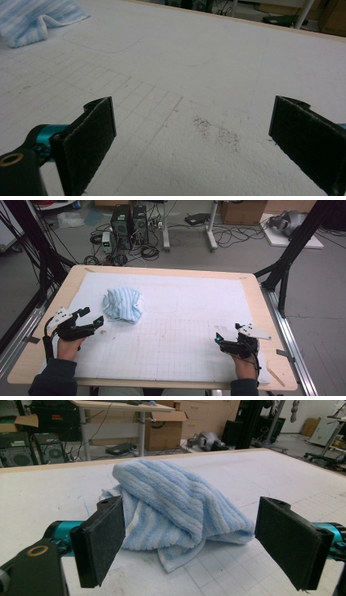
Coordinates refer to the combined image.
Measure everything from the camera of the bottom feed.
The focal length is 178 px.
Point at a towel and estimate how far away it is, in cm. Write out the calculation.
Position in the image: (179, 514)
Endpoints: (157, 549), (197, 475)
Size in the image = √((197 - 157)² + (549 - 475)²) = 84 px
Physical size ≈ 9.3 cm
Depth = focal length × physical size / size in the image = 178 × 9.3 / 84 = 19.7 cm
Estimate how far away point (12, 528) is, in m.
0.20
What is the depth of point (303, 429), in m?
4.07
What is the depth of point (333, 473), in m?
0.52
